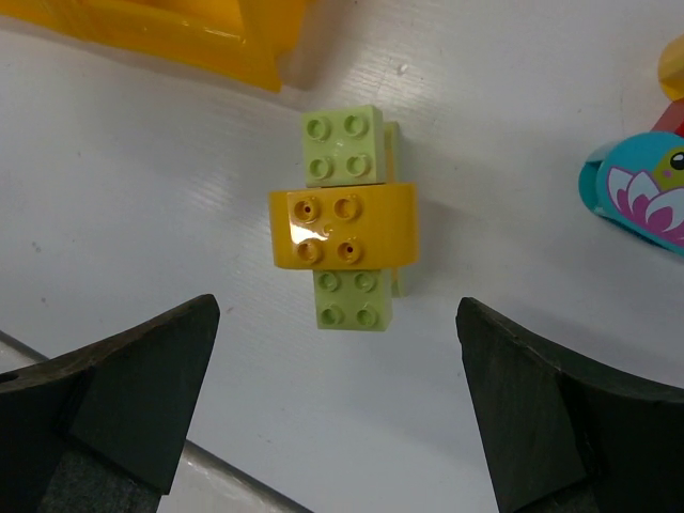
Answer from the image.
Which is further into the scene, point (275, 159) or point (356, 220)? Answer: point (275, 159)
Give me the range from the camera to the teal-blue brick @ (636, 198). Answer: 16.8 centimeters
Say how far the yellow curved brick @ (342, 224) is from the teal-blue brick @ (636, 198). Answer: 12.0 centimeters
